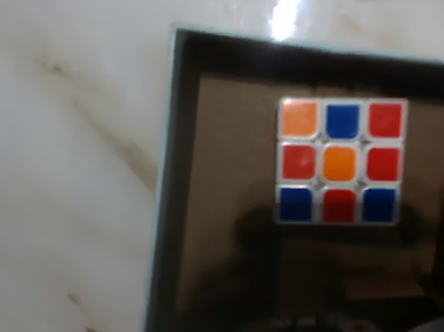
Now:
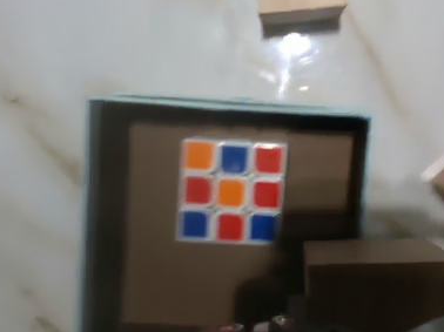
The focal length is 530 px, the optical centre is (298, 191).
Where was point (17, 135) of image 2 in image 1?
[58, 112]
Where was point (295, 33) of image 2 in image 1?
out of view
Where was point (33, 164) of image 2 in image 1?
[78, 147]
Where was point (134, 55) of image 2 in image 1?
[201, 16]
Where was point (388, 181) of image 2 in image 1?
out of view
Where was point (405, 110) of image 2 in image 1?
out of view
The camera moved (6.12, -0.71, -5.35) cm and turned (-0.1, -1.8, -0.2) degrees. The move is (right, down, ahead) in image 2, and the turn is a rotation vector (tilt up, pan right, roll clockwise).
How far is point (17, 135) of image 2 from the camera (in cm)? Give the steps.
In image 1: (58, 112)
Lens distortion: small
With the camera's turn undone = (58, 112) rotated by (0.1, 1.8, 0.2) degrees = (78, 111)
Shift in x = 78 - 17 = 61 px
Pixels from centre = 78 - 298 = -220 px
Depth = (focal length · move right - pixels from centre · move ahead) / shift = (530 · 6.12 - (-220) · (-5.35)) / 61 = (3243.6 - 1177) / 61 = 2066.6 / 61 = 33.9 cm
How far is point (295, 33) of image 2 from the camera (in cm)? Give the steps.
In image 1: out of view, so can't triangulate
Estimated depth ≈ 33.2 cm
